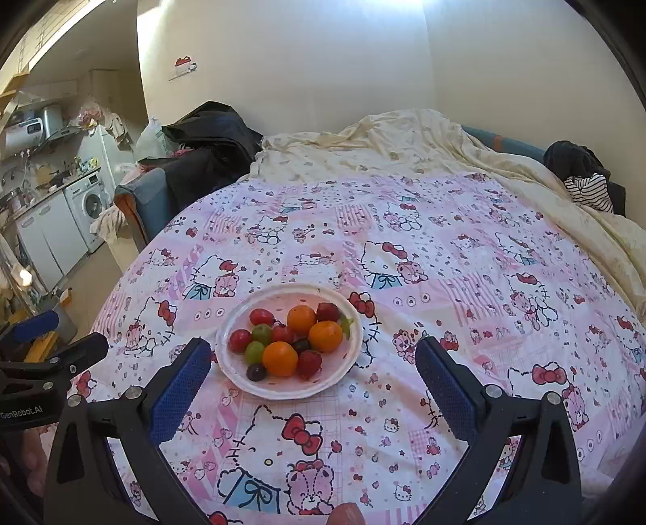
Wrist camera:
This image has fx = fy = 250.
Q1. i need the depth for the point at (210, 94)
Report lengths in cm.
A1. 124.7 cm

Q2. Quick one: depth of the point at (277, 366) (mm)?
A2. 277 mm

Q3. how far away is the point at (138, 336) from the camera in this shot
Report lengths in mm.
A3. 334 mm

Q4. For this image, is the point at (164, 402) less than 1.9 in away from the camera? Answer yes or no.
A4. no

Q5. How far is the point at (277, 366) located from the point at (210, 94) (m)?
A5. 1.716 m

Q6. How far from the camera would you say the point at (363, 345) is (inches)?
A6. 12.4 in

